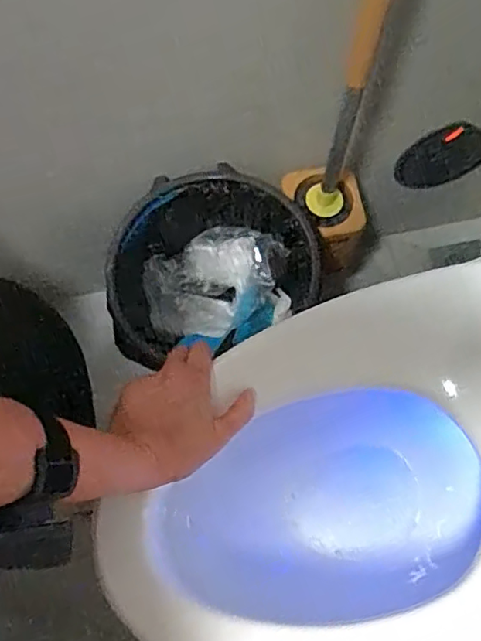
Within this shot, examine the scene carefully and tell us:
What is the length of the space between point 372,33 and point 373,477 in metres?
0.466

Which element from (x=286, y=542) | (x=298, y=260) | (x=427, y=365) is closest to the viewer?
(x=427, y=365)

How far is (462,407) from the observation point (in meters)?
0.521

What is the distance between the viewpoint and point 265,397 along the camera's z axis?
1.786ft

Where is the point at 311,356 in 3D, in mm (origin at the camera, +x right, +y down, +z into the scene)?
(67, 36, 545)

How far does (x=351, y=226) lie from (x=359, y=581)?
0.438 metres

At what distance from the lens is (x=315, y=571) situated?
64.2cm

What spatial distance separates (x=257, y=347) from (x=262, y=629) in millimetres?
249

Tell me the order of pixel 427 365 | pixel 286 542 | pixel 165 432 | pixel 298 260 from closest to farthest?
pixel 165 432
pixel 427 365
pixel 286 542
pixel 298 260

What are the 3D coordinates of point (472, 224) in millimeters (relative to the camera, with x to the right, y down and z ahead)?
(404, -163, 1022)

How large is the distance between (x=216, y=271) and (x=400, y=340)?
0.347 metres

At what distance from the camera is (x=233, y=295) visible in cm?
83.2

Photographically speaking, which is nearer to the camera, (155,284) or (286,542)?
(286,542)

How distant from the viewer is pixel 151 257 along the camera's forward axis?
2.617 ft

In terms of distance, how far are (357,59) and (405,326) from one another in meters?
0.254

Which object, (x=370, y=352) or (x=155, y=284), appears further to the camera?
(x=155, y=284)

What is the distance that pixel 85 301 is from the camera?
38.10 inches

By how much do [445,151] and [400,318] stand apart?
396mm

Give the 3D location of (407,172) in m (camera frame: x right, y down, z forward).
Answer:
(0.243, -0.210, 0.863)

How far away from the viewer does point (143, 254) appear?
2.597 ft

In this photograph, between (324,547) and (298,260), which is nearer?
(324,547)

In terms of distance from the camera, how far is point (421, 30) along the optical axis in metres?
0.664

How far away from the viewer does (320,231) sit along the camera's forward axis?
755 millimetres
